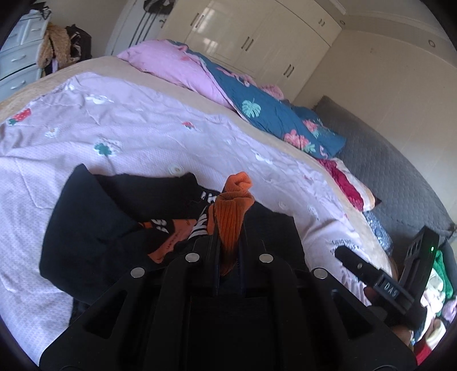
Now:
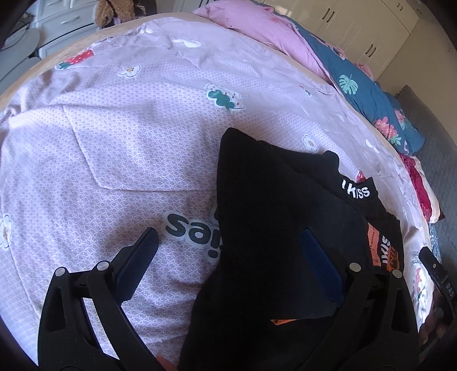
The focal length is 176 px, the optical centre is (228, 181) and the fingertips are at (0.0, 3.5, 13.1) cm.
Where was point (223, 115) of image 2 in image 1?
[102, 160]
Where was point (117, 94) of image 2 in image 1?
[44, 151]
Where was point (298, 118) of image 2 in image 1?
[166, 152]
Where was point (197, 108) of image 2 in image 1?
[88, 157]
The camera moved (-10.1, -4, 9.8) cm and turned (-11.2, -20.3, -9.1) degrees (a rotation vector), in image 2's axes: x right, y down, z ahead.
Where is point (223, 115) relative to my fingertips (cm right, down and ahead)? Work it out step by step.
Same point in image 1: (102, 160)
Lens distortion: too large to triangulate
Depth by eye ≈ 18.8 cm
Right of the camera ≈ -0.5 cm
Down from the camera ≈ -7.5 cm
From the fingertips = (right, down, depth) − fingertips = (-0.5, -7.5, 18.8) − (0.0, 3.5, 13.1) = (-0.5, -11.0, 5.7) cm
Would closing now pinch that exact spot? no
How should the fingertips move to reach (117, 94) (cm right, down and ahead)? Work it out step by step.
Same point in image 1: (44, 151)
Lens distortion: too large to triangulate
Depth by eye ≈ 14.8 cm
Right of the camera ≈ -12.2 cm
Down from the camera ≈ -9.6 cm
From the fingertips = (right, down, depth) − fingertips = (-12.2, -9.6, 14.8) − (0.0, 3.5, 13.1) = (-12.2, -13.1, 1.7) cm
Would closing now pinch that exact spot? no
